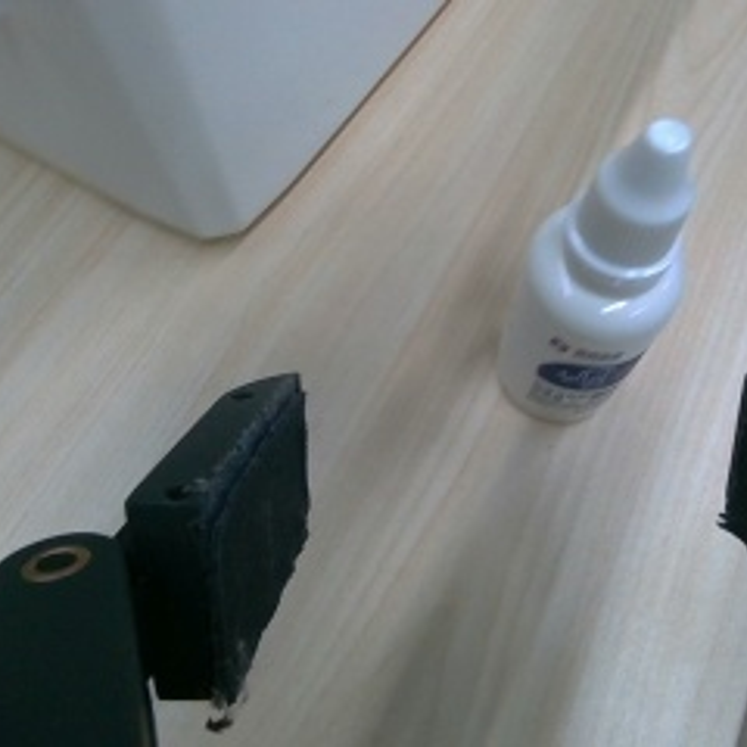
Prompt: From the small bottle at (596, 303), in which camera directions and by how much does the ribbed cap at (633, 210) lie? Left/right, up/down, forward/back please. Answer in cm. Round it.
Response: right by 0, up by 1, back by 2

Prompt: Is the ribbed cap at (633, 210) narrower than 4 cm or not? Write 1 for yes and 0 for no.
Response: 1

